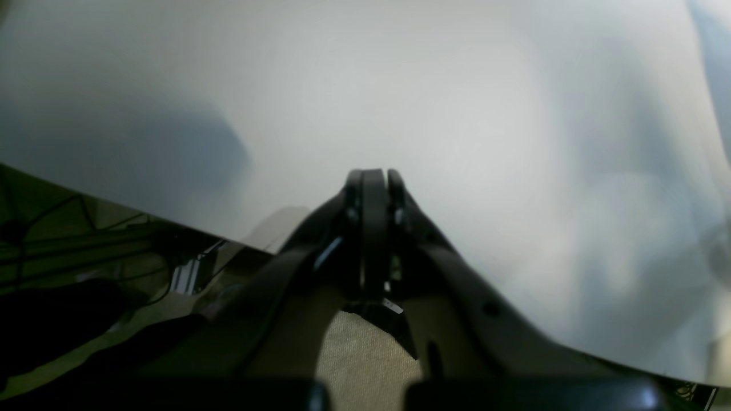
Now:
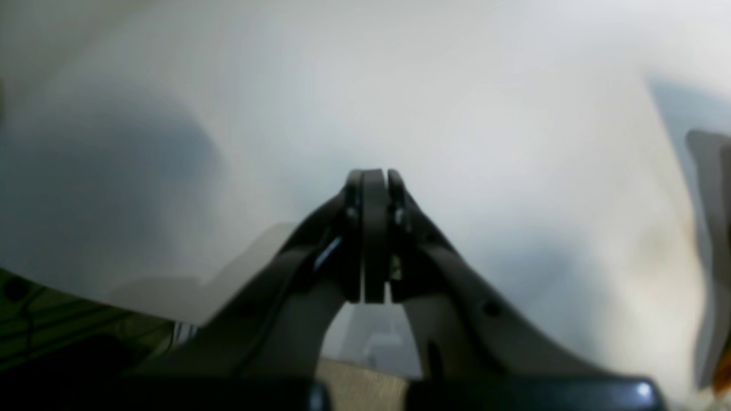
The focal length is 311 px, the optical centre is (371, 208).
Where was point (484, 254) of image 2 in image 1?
[502, 174]
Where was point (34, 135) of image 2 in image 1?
[22, 21]
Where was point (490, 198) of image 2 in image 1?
[513, 114]
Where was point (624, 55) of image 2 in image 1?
out of view
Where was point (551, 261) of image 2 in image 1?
[574, 185]
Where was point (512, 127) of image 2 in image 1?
[544, 38]
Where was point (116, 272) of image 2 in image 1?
[108, 173]
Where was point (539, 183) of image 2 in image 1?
[568, 101]
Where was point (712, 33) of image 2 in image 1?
out of view
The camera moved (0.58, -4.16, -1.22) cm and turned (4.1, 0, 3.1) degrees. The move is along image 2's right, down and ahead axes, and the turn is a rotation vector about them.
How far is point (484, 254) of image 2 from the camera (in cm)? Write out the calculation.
Match in image 1: (502, 174)
Lens distortion: small
With the camera's turn undone = (502, 174) rotated by (-4.1, 0, -3.1) degrees = (500, 189)
Disparity in y = 189 − 254 = -65 px
Pixels from centre = 189 − 208 = -19 px
Depth = (focal length × move down − pixels from centre × move ahead) / disparity = (311 × (-4.16) − (-19) × (-1.22)) / (-65) = (-1293.76 − 23.18) / (-65) = -1316.94 / (-65) = 20.3 cm
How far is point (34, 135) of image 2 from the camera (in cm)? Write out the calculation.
Match in image 1: (22, 21)
Lens distortion: too large to triangulate
Estimated depth ≈ 20.9 cm
